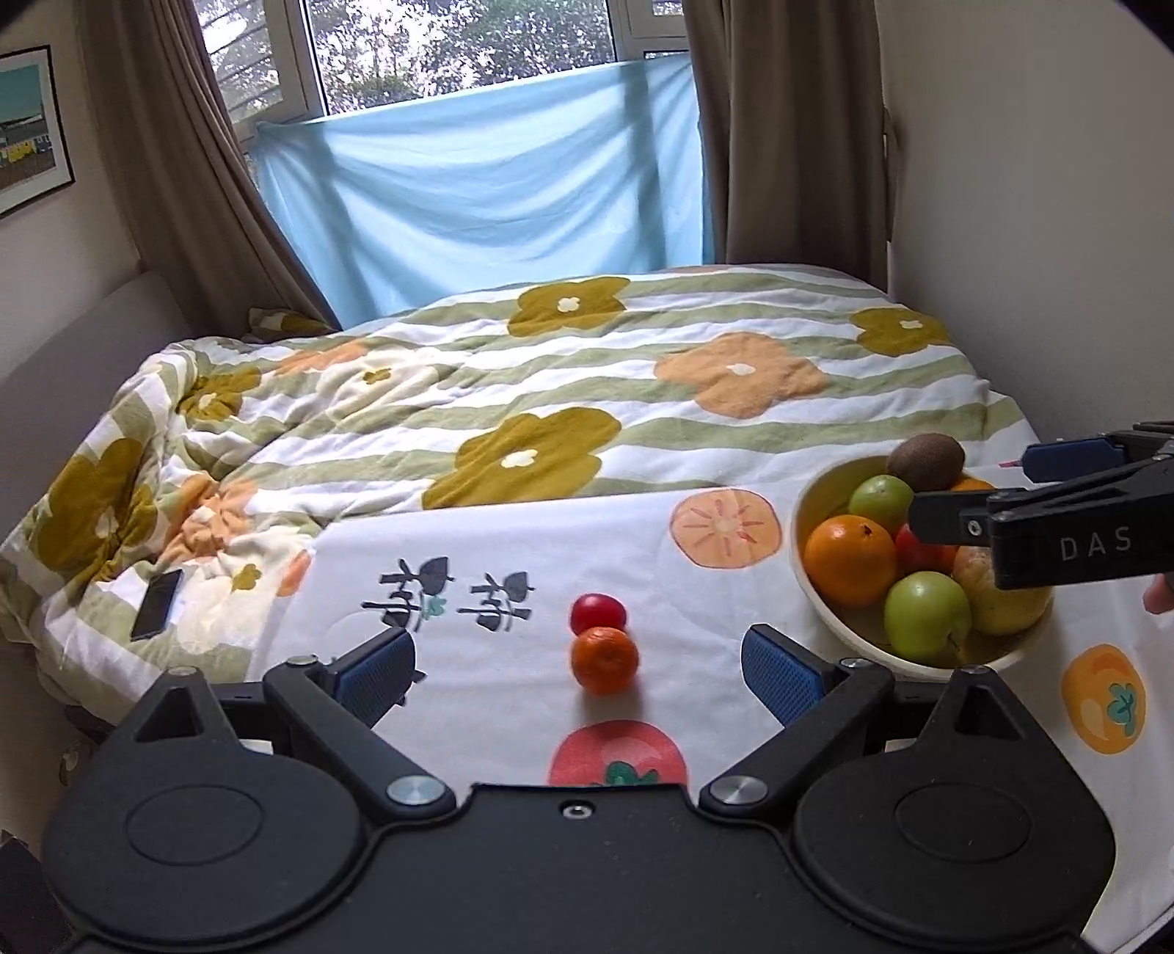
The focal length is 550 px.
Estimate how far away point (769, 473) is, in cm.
70.5
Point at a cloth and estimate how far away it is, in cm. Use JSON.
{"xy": [514, 529], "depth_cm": 42.7}
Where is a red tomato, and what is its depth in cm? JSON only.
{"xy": [599, 613], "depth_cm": 32.8}
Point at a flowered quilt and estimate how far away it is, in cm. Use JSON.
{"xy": [588, 382], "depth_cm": 92.3}
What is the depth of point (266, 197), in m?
1.293
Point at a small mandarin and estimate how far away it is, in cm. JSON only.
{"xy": [604, 659], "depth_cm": 29.5}
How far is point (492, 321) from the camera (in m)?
1.193
